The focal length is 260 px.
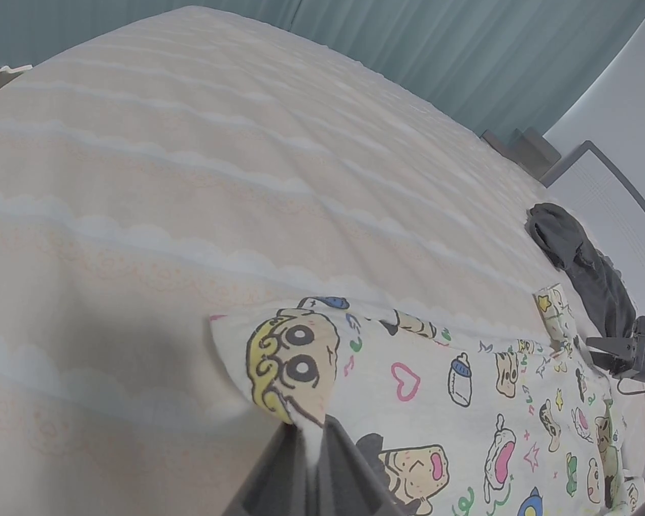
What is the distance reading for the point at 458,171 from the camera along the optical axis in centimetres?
45.9

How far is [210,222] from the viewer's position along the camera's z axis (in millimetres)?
143

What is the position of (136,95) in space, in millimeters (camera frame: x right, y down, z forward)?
(-172, -157, 193)

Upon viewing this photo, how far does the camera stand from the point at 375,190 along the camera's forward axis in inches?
9.86

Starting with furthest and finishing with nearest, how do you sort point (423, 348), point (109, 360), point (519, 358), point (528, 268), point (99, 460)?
point (528, 268)
point (519, 358)
point (423, 348)
point (109, 360)
point (99, 460)

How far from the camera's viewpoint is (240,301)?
0.120m

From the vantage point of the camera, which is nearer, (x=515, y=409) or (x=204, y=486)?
(x=204, y=486)

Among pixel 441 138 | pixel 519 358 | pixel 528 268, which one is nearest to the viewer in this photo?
pixel 519 358

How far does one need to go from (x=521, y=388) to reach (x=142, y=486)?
24.8 centimetres

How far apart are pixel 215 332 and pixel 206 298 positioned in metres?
0.018

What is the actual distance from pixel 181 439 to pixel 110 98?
10.74 inches

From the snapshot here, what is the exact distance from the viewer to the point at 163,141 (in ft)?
0.550

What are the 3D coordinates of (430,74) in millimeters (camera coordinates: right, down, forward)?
(547, -930, 1133)

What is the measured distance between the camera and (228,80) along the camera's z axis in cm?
27.7

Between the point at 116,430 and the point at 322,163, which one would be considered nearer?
the point at 116,430

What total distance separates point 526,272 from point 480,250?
0.133 meters

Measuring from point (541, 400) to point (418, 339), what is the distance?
0.159m

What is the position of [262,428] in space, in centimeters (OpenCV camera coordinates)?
(-2.4, 6.7, 9.0)

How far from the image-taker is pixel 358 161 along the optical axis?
0.275m

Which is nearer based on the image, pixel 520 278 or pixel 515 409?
pixel 515 409

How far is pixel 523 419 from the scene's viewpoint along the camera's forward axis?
0.484 ft

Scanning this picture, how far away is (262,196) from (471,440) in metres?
0.201

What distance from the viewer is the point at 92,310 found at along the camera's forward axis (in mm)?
87
